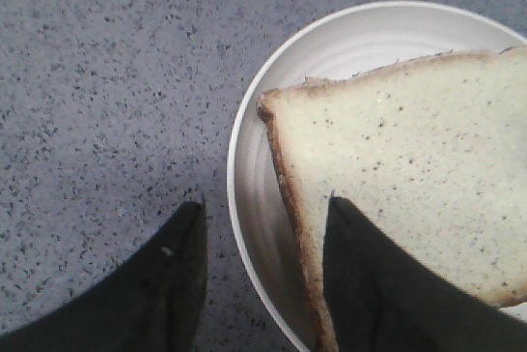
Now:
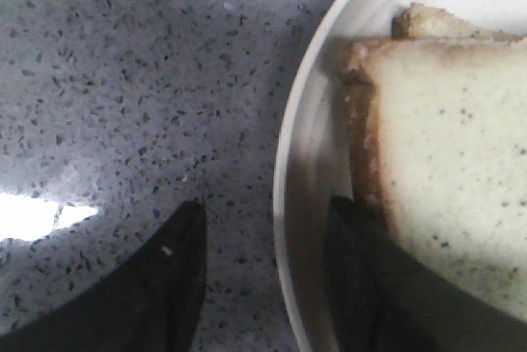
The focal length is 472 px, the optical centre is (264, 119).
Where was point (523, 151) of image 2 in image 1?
[367, 137]
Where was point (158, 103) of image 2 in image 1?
[158, 161]
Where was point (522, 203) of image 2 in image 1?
[375, 168]
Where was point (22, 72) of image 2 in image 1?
[75, 152]
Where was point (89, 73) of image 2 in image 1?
[114, 148]
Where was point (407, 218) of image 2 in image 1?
[305, 186]
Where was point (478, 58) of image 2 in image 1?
[329, 91]
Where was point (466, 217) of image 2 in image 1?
[341, 181]
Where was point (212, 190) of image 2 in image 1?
hidden
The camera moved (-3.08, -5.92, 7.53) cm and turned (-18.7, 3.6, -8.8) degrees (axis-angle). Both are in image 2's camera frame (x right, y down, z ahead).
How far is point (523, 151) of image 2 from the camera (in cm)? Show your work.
In image 1: (367, 137)
Lens distortion: small
Corrected for the turn = (367, 137) rotated by (18.7, -3.6, 8.8) degrees = (347, -6)
Shift in x = 347 − 523 = -176 px
Pixels from centre = 347 − 264 = 83 px
Depth = (focal length × move right − pixels from centre × move ahead) / shift = (472 × (-3.08) − 83 × 7.53) / (-176) = (-1453.76 − 624.99) / (-176) = -2078.75 / (-176) = 11.8 cm
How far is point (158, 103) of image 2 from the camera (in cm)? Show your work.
In image 1: (158, 161)
Lens distortion: small
Corrected for the turn = (158, 161) rotated by (18.7, -3.6, 8.8) degrees = (129, -16)
Shift in y = -16 − 103 = -119 px
Pixels from centre = -16 − 119 = -135 px
Depth = (focal length × move down − pixels from centre × move ahead) / shift = (472 × (-5.92) − (-135) × 7.53) / (-119) = (-2794.24 − (-1016.55)) / (-119) = -1777.69 / (-119) = 14.9 cm
